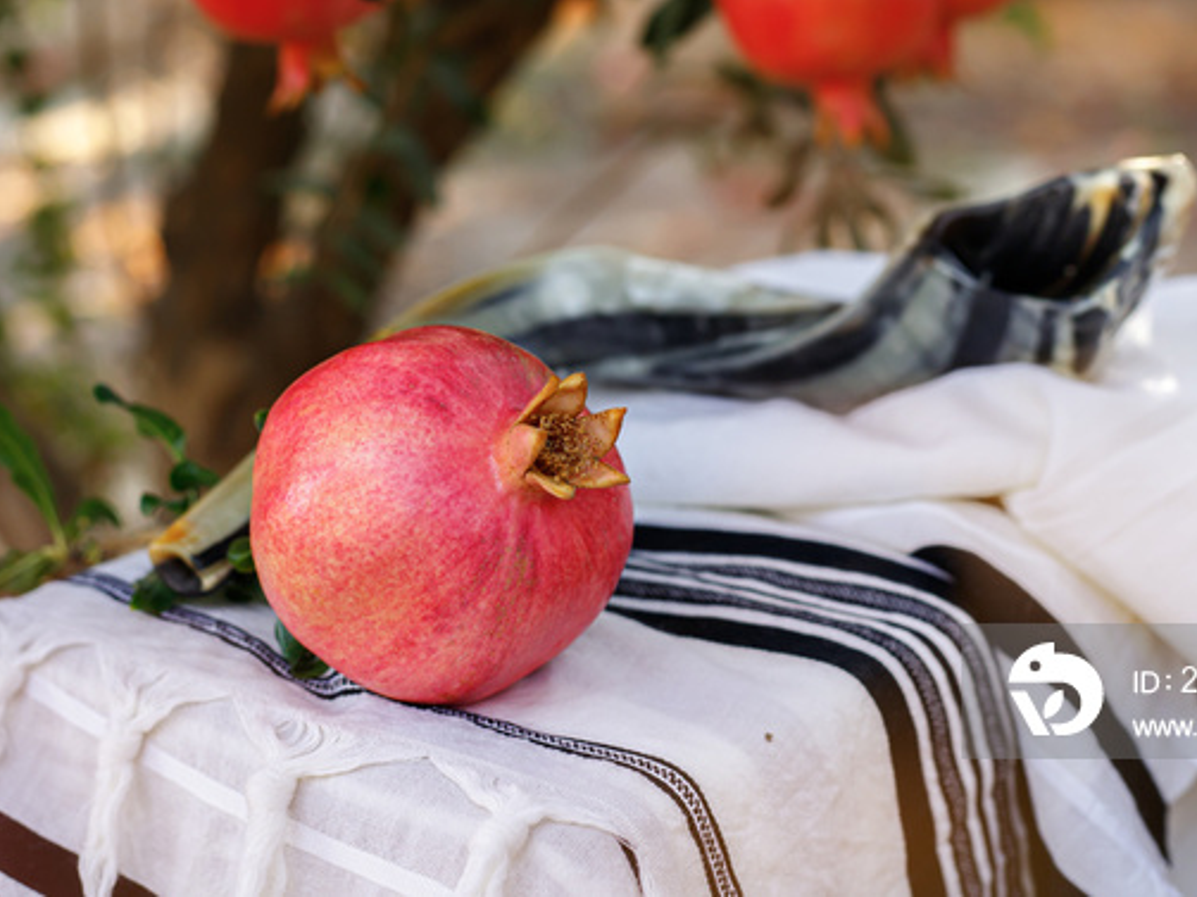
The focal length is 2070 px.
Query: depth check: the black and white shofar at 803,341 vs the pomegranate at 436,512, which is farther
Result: The black and white shofar.
